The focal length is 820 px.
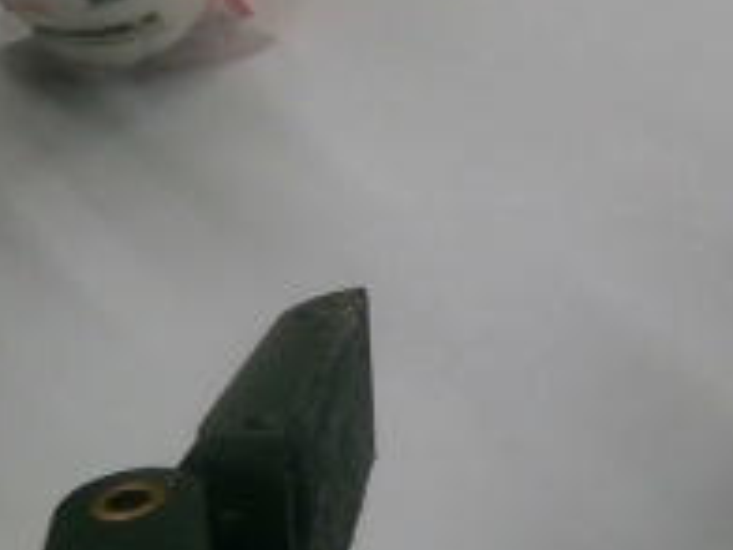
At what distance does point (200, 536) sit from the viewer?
0.212 feet

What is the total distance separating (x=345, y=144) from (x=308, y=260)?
0.045m

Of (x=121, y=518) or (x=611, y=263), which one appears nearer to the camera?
(x=121, y=518)

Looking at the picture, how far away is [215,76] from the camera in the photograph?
0.991 feet

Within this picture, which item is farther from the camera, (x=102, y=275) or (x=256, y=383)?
(x=102, y=275)

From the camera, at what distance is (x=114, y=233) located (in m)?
0.268

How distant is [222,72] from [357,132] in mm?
66

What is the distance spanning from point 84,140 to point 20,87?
50 millimetres

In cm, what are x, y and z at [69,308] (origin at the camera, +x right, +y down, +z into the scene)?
(-8.5, 1.0, 25.6)

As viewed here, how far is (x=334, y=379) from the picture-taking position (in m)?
0.085

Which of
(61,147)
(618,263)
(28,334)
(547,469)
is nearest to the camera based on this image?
(547,469)

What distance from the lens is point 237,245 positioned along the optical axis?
9.82 inches

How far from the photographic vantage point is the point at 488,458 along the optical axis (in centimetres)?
18.5

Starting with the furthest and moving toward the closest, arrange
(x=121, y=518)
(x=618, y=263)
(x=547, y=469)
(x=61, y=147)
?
(x=61, y=147) → (x=618, y=263) → (x=547, y=469) → (x=121, y=518)

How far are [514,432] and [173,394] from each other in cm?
9.2

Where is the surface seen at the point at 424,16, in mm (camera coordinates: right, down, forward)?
(21, -90, 287)

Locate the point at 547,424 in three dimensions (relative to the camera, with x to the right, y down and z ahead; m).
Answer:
(0.042, 0.035, 0.184)

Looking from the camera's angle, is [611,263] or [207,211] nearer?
[611,263]

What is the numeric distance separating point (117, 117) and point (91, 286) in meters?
0.074

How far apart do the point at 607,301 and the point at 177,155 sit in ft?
0.505

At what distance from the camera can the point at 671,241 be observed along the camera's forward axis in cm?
20.2

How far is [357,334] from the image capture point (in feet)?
0.317

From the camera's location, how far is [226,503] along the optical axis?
72 millimetres
